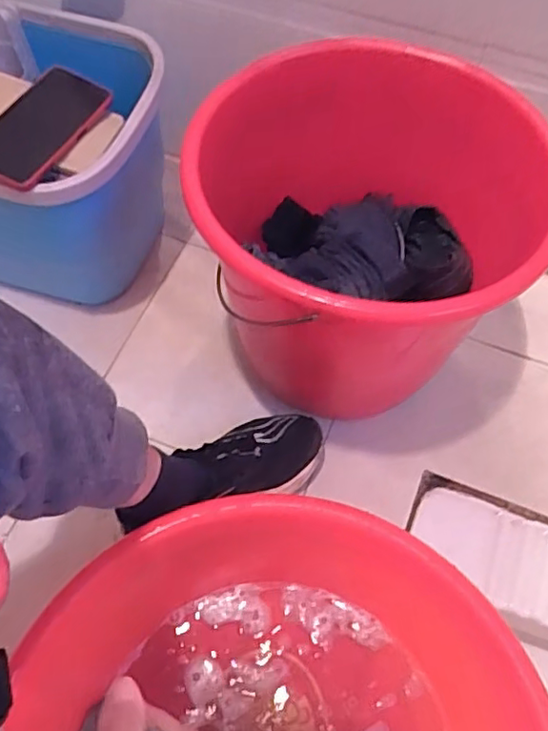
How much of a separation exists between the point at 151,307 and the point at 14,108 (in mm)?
303

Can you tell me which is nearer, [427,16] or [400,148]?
[400,148]

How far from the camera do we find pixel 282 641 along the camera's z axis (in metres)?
0.63

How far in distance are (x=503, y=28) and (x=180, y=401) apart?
699mm

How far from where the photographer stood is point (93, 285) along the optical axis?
879mm

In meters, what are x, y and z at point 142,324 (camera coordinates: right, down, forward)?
(-0.186, -0.058, 0.858)

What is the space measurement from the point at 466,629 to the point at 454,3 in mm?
775

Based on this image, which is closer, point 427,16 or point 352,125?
point 352,125

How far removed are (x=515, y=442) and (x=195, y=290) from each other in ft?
1.59

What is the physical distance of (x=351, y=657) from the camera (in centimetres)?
63.5

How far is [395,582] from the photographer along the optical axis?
23.34 inches

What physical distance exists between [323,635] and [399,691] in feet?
0.31

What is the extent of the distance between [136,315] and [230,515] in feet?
1.29

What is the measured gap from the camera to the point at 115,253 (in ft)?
2.97

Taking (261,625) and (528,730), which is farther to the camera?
(261,625)

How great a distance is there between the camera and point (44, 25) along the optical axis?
30.45 inches

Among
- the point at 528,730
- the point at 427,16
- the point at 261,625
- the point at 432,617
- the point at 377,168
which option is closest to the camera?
the point at 528,730

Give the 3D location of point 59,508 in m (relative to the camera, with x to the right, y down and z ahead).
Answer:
(-0.154, 0.103, 0.432)

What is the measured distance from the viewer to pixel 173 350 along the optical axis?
2.756 ft

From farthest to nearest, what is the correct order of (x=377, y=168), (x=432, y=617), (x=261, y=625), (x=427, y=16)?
(x=427, y=16) > (x=377, y=168) > (x=261, y=625) > (x=432, y=617)

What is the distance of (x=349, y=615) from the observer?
0.65m

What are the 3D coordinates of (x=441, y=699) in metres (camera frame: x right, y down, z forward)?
(0.169, 0.335, 0.596)

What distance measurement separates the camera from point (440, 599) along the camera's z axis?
0.56 m
